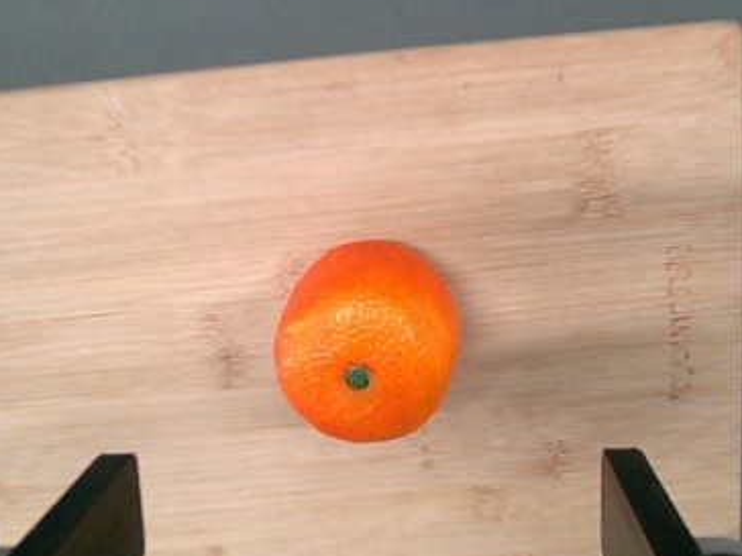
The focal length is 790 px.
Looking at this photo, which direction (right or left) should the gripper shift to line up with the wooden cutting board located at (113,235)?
left
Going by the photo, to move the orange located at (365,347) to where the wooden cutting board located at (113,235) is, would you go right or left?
left
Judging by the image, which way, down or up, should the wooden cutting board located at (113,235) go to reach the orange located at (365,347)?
down
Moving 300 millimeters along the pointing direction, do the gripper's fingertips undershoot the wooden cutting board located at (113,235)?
no
